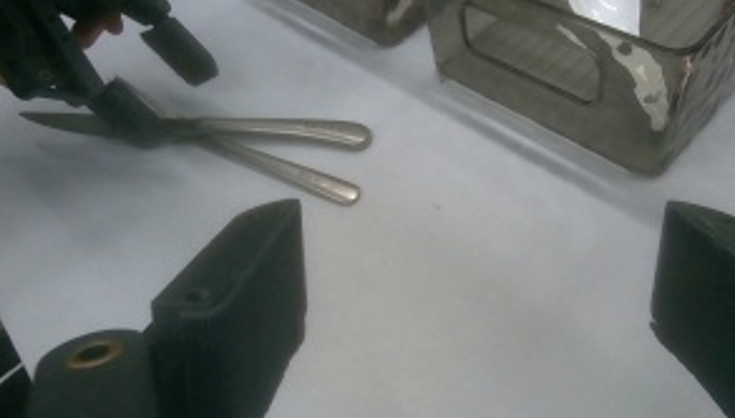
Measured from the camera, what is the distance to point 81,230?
1.056ft

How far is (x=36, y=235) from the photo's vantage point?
1.075 feet

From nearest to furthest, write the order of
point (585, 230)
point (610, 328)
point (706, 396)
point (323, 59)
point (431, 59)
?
point (706, 396) < point (610, 328) < point (585, 230) < point (431, 59) < point (323, 59)

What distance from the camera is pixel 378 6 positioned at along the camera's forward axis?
1.108ft

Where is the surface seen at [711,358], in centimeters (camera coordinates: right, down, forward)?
(5.2, 2.3, 7.8)

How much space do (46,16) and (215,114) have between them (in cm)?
10.8

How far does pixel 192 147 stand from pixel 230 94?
48 mm

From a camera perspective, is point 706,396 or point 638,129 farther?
point 638,129

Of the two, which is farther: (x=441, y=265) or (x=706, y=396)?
(x=441, y=265)

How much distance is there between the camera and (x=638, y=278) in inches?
8.81

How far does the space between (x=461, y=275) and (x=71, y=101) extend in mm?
211

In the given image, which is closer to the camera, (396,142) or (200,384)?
(200,384)

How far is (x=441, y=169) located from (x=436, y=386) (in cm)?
11.5

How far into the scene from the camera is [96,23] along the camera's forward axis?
0.317 meters

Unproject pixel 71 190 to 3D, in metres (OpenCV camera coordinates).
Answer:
(-0.173, -0.012, 0.344)

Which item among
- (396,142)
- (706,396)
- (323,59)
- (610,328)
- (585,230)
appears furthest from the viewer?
(323,59)

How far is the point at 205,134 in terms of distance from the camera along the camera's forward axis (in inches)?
13.48

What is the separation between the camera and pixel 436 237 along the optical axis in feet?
0.859

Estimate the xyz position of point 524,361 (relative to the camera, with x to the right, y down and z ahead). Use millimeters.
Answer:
(64, 61, 216)

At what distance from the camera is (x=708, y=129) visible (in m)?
0.261

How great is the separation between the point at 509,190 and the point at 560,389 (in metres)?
0.101

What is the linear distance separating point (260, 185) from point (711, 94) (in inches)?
9.22

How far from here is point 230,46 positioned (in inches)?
15.84
